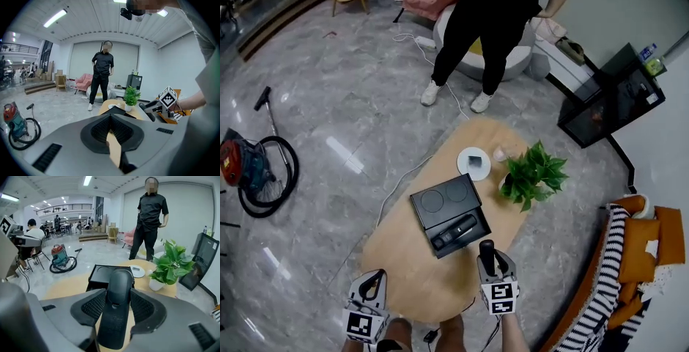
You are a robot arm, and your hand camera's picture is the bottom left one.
Measured from the camera, the black remote control near x=119, y=284 is 10.3 cm away.
From the lens, the spot at pixel x=110, y=308 is about 9.6 cm away.
Seen from the camera, the spot at pixel x=136, y=293 lies at a depth of 8.2 cm.
In the comparison between the spot at pixel x=129, y=241 and the spot at pixel x=109, y=210, the closer to the camera is the spot at pixel x=129, y=241.
